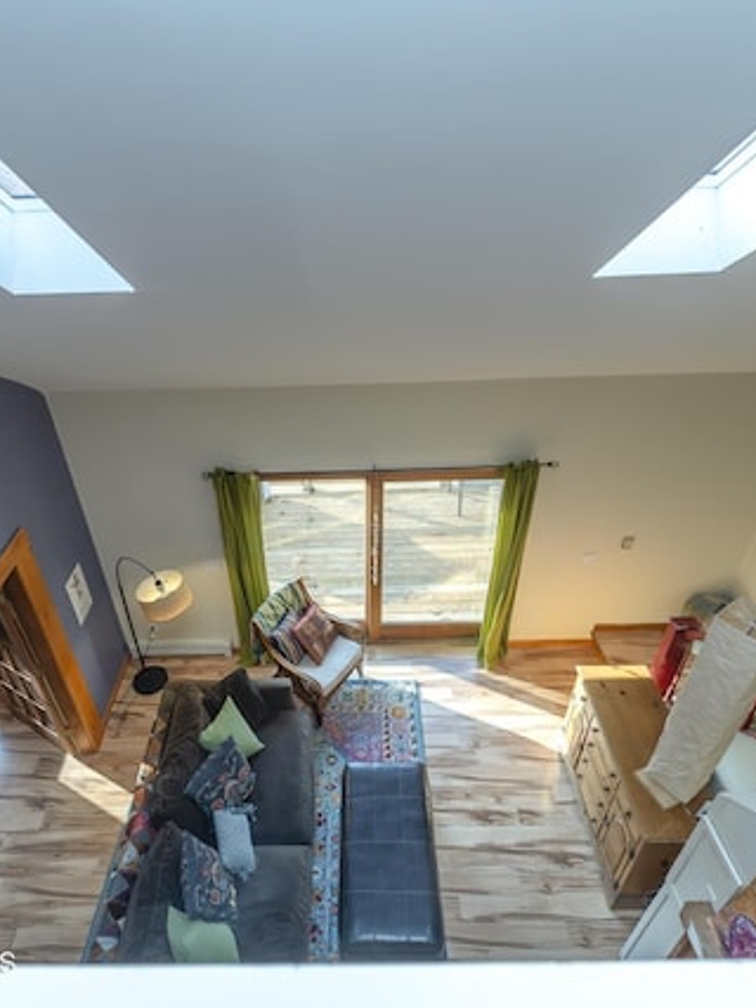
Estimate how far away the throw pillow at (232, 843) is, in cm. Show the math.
Edges: (229, 806), (240, 880)
True size ≈ 35.8 cm
Apparent size = √((240 − 229)² + (880 − 806)²) = 75 px
Focal length ≈ 560 px
Depth = focal length × true size ÷ apparent size = 560 × 35.8 ÷ 75 = 267.3 cm
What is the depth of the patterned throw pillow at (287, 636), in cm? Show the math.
Edges: (286, 614), (293, 664)
True size ≈ 35.3 cm
Apparent size = √((293 − 286)² + (664 − 614)²) = 50 px
Depth = focal length × true size ÷ apparent size = 560 × 35.3 ÷ 50 = 395.4 cm
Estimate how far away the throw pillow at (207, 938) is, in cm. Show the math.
Edges: (166, 936), (235, 936)
True size ≈ 27.8 cm
Apparent size = 235 − 166 = 69 px
Depth = focal length × true size ÷ apparent size = 560 × 27.8 ÷ 69 = 225.6 cm
